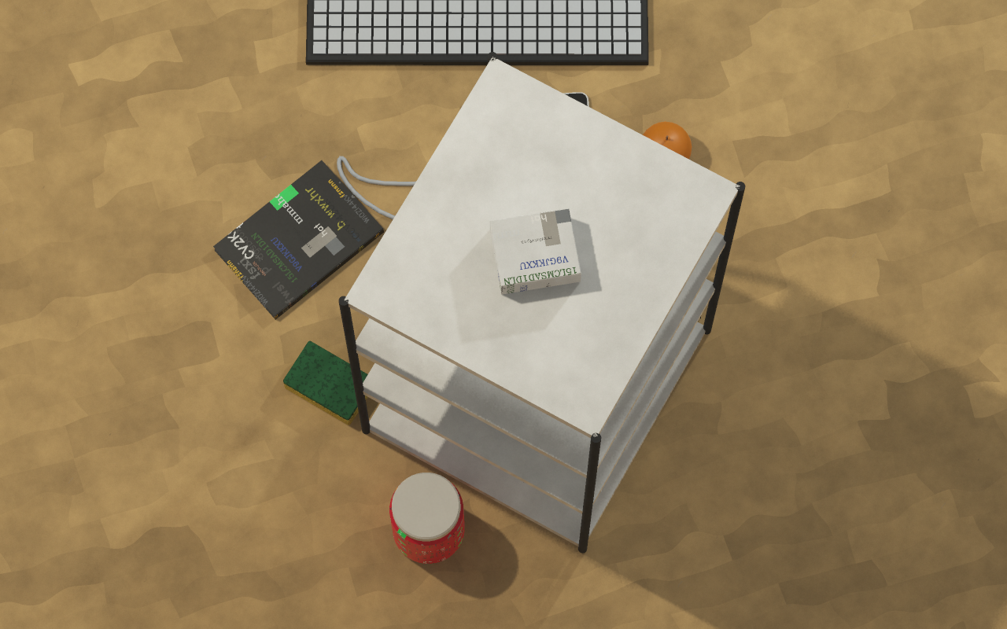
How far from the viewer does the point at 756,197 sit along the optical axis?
3.59m

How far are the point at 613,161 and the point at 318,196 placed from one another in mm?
632

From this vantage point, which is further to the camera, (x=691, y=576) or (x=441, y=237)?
(x=691, y=576)

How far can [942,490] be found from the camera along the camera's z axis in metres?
3.48

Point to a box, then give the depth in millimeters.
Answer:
(535, 251), 2989 millimeters

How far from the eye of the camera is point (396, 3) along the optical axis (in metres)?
3.65

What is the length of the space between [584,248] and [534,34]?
683mm

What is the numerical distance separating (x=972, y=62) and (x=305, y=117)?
84.9 centimetres

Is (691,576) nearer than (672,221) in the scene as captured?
No

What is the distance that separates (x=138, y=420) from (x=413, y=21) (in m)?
0.62

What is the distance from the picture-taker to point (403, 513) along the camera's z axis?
3.34 meters

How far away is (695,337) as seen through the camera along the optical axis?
3.52 m

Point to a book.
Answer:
[298,239]

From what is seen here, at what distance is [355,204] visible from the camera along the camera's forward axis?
3574mm

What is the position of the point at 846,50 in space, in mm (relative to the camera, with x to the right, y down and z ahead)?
(436, -336, 3651)

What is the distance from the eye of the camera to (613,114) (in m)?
3.62

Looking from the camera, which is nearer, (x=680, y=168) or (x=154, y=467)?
(x=680, y=168)

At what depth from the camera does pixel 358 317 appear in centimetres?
354.5

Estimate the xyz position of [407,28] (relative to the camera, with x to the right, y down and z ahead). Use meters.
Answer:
(-0.121, -0.363, 3.641)
